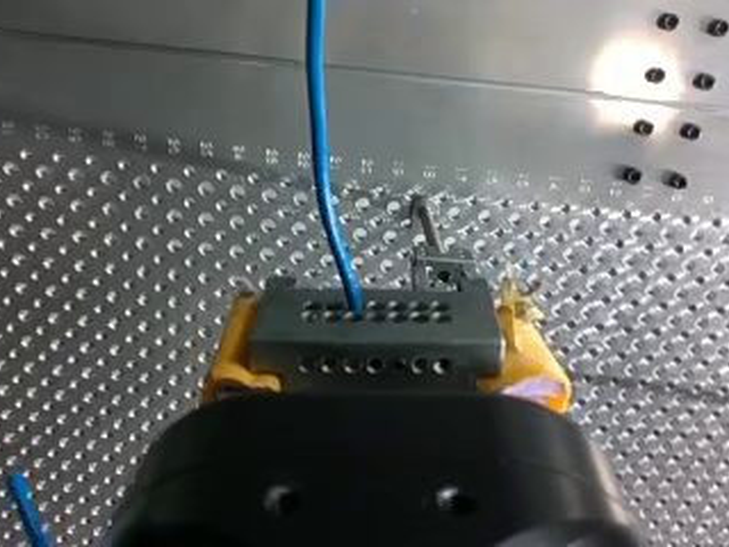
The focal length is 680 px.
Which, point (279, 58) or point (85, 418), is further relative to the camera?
point (85, 418)

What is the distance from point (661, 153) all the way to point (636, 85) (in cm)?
4.7

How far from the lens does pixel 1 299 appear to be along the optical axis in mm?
461

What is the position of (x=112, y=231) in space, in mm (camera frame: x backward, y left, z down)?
(-446, 163, -27)

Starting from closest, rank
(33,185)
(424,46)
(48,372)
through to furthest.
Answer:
(424,46) → (33,185) → (48,372)

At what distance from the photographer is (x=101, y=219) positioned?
44.2 centimetres

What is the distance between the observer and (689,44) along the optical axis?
1.332 feet

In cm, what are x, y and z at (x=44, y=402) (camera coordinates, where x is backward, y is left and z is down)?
(-49.0, 22.8, 9.2)

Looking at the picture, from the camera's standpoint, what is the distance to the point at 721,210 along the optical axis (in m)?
0.443

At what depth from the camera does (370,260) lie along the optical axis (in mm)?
454

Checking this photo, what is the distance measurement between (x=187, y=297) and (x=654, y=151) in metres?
0.317

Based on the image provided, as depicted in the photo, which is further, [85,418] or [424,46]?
[85,418]

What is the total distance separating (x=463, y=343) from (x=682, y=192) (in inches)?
15.02

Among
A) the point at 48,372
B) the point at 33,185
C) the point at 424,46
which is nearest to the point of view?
the point at 424,46

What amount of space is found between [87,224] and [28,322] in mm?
85

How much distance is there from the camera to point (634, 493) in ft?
1.719

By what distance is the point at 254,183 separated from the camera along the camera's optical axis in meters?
0.435

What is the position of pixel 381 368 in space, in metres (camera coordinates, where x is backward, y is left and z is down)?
(-0.114, -0.003, 0.016)

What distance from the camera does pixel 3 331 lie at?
47.0 cm

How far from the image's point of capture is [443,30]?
0.403m

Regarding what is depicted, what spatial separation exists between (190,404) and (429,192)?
228 millimetres

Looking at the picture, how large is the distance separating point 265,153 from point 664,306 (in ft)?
0.946

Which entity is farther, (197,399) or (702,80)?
(197,399)
